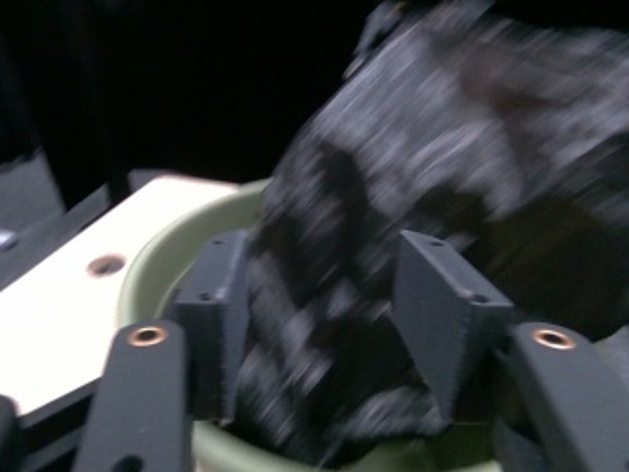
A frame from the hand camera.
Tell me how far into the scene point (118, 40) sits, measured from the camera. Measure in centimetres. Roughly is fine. 142 centimetres
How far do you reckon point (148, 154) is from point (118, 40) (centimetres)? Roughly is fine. 42 centimetres
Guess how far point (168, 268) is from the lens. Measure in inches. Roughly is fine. 9 inches
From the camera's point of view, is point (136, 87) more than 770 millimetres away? Yep
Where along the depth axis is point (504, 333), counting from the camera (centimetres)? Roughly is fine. 7 centimetres
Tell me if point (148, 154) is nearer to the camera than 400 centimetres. Yep
